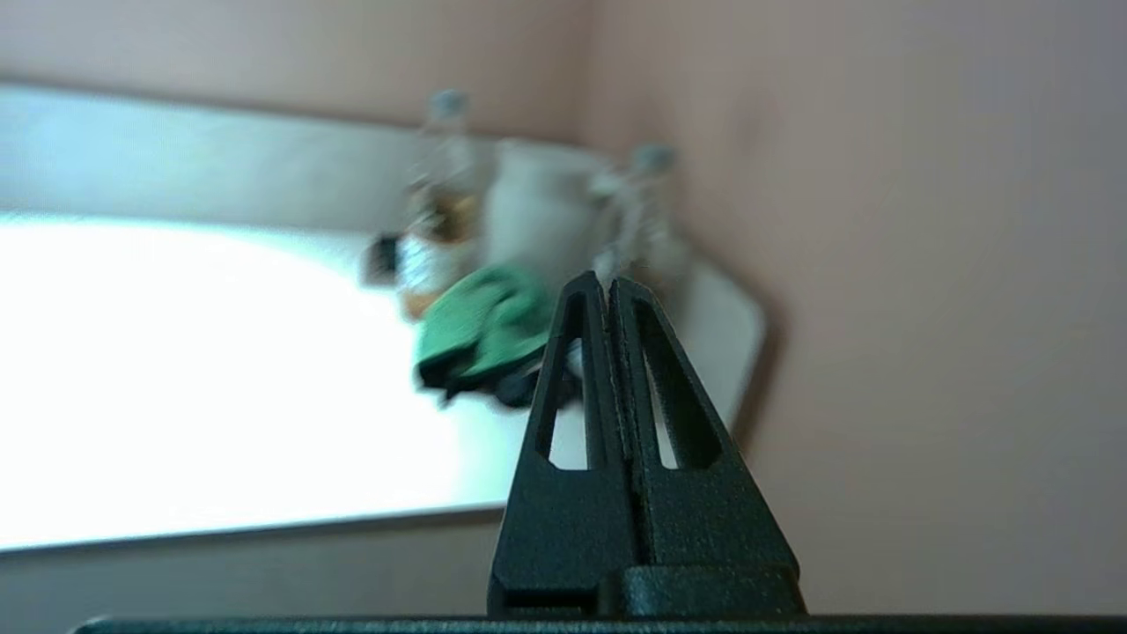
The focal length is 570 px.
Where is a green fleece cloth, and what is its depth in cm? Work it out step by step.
Position in the image: (487, 322)
Edge pixels: (417, 363), (546, 292)
Apparent size = sqrt((546 - 417)**2 + (363 - 292)**2) = 147 px
Physical size ~ 13.7 cm
Depth = focal length * physical size / apparent size = 570 * 13.7 / 147 = 53.1 cm
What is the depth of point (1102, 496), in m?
0.23
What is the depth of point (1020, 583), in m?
0.26
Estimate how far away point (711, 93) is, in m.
0.48
